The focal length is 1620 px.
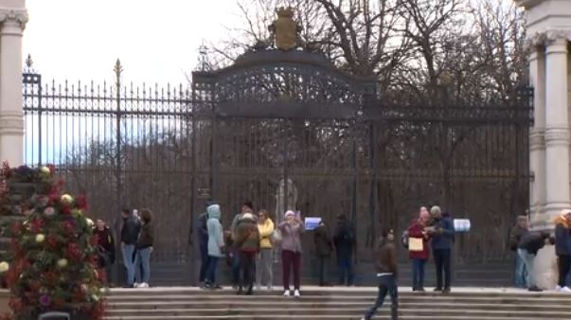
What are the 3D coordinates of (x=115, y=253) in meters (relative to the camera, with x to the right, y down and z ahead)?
(-2.92, 1.60, 27.86)

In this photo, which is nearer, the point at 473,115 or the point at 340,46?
the point at 473,115

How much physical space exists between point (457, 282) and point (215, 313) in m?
6.69

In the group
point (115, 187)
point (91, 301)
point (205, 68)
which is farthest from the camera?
point (205, 68)

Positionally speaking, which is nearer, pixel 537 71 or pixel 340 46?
pixel 537 71

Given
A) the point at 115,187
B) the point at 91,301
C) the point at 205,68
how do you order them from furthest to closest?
the point at 205,68
the point at 115,187
the point at 91,301

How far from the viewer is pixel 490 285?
30.4 meters

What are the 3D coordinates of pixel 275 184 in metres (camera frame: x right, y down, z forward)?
(-0.19, 0.44, 29.88)

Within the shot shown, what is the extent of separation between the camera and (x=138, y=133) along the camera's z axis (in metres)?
29.2

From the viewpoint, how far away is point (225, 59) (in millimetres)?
44250

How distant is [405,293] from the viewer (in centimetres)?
2700

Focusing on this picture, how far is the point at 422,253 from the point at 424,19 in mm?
16575

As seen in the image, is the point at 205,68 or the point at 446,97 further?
the point at 205,68

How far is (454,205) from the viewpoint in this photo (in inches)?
1217

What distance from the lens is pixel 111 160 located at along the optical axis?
28.7 meters

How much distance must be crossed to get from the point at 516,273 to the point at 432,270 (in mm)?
1564

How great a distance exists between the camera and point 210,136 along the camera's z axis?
2939 cm

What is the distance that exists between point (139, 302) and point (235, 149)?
5071 millimetres

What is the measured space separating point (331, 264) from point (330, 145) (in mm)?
2230

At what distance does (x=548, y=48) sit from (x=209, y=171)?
7068 mm

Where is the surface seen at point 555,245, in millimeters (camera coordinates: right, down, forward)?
(4757, 1511, 28625)

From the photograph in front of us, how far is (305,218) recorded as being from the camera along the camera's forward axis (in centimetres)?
3005

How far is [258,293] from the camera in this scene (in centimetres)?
2662
